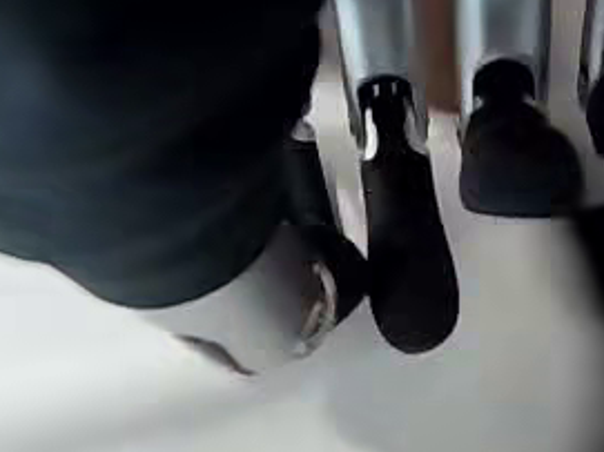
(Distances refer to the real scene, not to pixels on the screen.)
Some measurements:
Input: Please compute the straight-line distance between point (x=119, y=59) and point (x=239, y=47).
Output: 1.2 cm
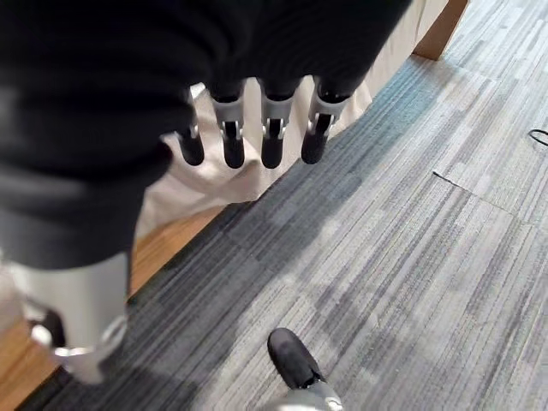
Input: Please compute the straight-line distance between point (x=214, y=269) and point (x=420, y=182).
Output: 58.8 cm
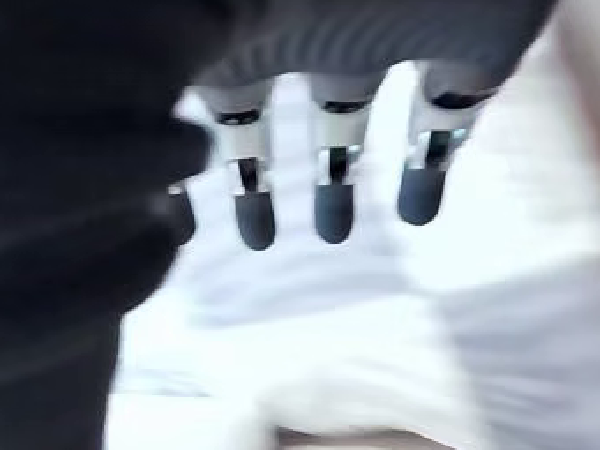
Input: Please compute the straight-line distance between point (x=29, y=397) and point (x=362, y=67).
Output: 7.5 cm
